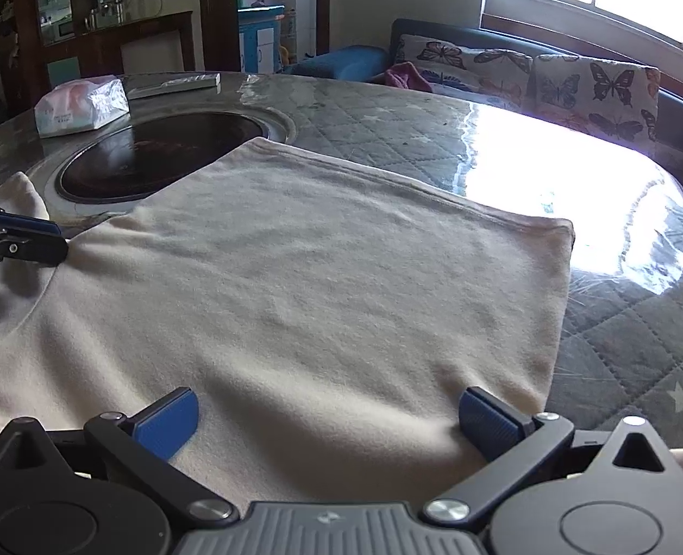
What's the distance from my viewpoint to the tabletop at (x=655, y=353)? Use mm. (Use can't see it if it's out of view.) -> The camera is 175 mm from the tabletop at (x=655, y=353).
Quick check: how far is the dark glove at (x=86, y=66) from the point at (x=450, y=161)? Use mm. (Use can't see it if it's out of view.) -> can't see it
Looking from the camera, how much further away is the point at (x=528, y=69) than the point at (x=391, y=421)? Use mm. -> It's 1253 mm deeper.
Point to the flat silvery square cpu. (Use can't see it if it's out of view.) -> can't see it
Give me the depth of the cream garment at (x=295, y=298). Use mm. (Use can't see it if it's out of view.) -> Roughly 202 mm.
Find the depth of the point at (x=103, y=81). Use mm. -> I'd estimate 424 mm.
